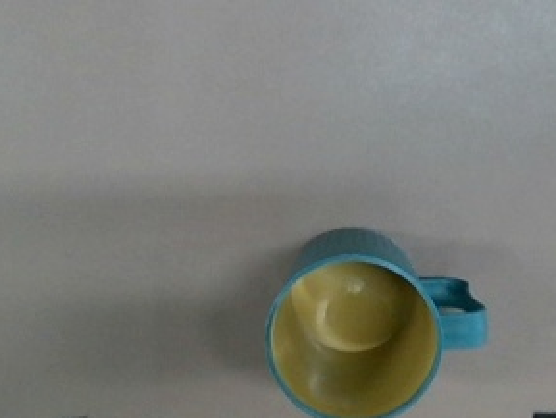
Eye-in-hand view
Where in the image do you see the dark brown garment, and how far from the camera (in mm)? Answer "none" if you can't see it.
none

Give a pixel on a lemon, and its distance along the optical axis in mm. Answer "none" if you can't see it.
none

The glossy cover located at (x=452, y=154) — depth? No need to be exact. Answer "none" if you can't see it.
none

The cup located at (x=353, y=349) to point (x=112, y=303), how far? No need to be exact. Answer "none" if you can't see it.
I'd say 145 millimeters.

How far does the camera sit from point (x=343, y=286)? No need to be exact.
Maybe 416 millimeters.

